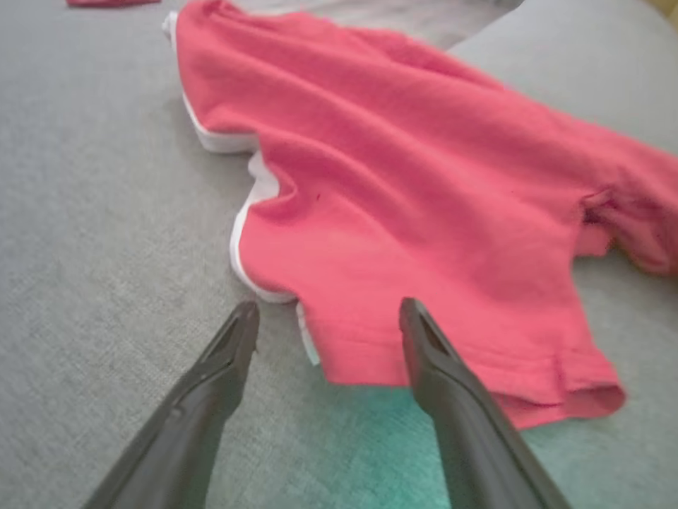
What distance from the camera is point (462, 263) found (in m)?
0.15

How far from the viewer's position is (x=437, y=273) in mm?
146

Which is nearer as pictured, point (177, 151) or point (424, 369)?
point (424, 369)

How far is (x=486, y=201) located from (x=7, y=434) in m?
0.19

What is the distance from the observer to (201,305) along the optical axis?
12.8 centimetres

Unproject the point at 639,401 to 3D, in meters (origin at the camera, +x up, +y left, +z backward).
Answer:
(-0.056, -0.115, -0.129)

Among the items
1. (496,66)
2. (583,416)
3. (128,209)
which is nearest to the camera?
(583,416)

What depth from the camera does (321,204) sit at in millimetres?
156

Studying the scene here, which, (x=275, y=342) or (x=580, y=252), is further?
(x=580, y=252)

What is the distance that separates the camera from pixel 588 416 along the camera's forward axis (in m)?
0.12

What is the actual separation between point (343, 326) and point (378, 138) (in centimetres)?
9.1

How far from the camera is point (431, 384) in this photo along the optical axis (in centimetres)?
7.9

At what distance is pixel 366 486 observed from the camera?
98mm

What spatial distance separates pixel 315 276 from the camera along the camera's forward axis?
4.90 inches

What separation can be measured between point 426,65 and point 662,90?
1.828 ft

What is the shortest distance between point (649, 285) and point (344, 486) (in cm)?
18.0

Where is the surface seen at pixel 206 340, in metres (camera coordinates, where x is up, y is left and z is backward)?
(-0.030, 0.047, -0.119)

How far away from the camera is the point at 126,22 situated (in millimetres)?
320

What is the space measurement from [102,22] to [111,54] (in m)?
0.09

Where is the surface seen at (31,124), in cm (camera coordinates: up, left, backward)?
(7.3, 17.1, -18.6)

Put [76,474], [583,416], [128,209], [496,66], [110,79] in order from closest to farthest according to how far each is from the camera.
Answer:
[76,474], [583,416], [128,209], [110,79], [496,66]

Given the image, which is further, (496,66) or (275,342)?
(496,66)

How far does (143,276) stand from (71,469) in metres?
0.07
